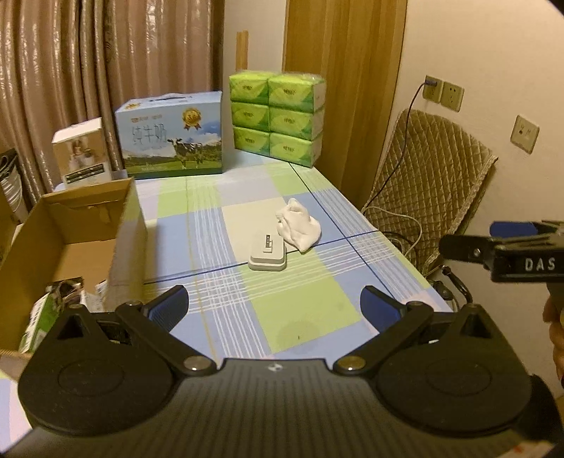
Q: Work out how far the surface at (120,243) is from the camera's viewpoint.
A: 30.1 centimeters
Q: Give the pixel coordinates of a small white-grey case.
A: (267,254)
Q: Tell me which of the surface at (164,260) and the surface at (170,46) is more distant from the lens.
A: the surface at (170,46)
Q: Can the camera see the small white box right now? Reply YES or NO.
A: YES
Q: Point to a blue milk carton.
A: (173,136)
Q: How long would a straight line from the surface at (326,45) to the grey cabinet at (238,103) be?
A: can't see any grey cabinet
